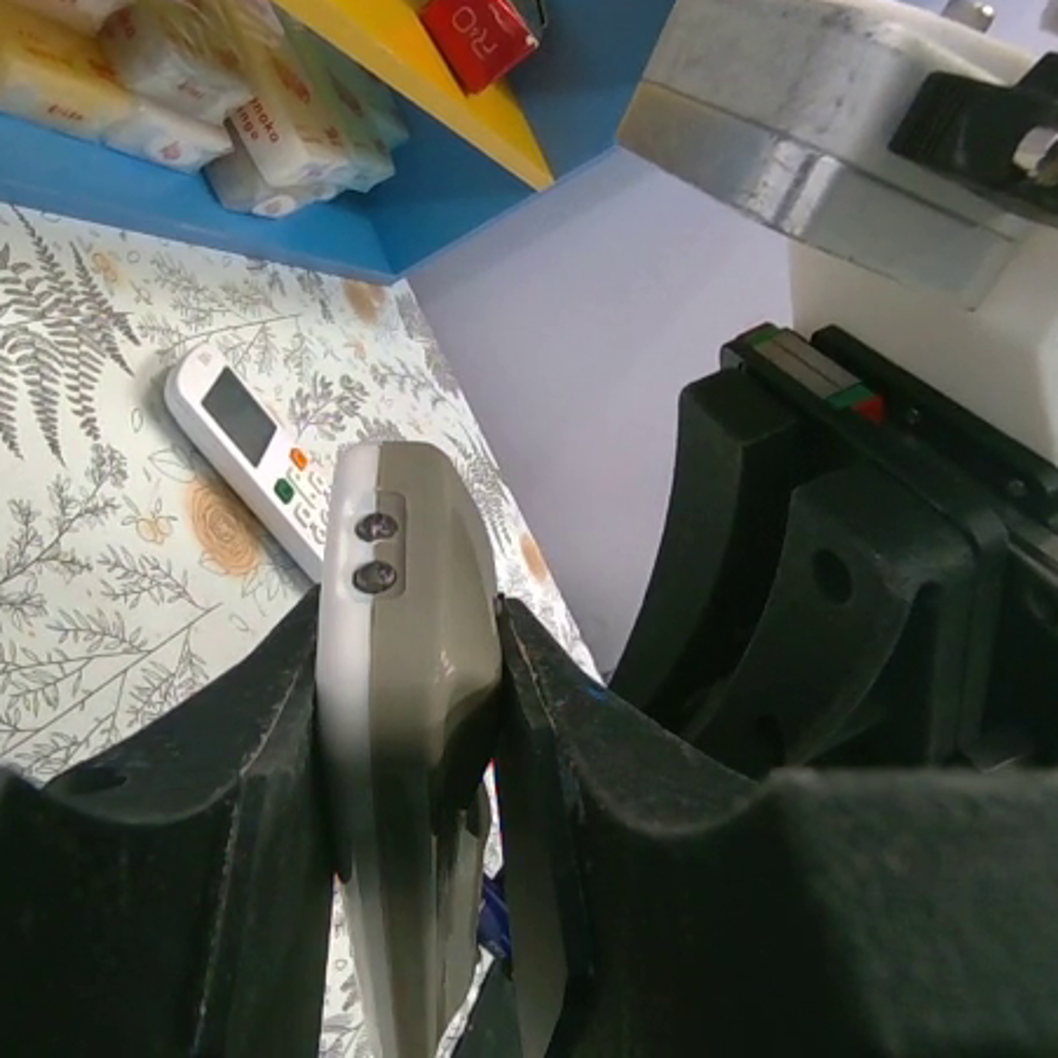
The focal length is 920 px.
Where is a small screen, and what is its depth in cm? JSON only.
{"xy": [242, 430], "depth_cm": 39.0}
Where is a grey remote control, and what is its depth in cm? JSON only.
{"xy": [402, 636], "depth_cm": 10.0}
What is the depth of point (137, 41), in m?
0.370
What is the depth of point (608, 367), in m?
0.738
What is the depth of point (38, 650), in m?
0.279
